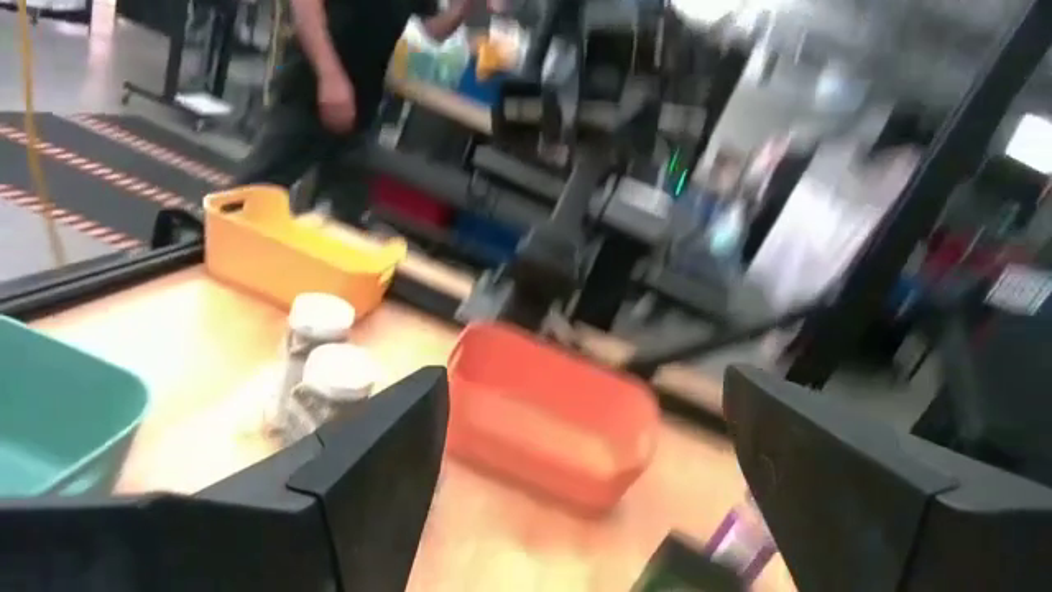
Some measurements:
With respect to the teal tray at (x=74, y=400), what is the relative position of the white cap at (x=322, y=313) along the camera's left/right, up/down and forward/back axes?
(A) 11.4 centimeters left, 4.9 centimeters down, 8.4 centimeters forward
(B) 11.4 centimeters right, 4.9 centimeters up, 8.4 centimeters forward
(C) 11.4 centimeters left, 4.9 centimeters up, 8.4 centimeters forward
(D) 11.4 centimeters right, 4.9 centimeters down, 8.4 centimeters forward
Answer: B
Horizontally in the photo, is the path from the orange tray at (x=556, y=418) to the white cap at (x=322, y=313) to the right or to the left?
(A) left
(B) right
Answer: A
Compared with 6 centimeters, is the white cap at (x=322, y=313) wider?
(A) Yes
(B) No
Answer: B
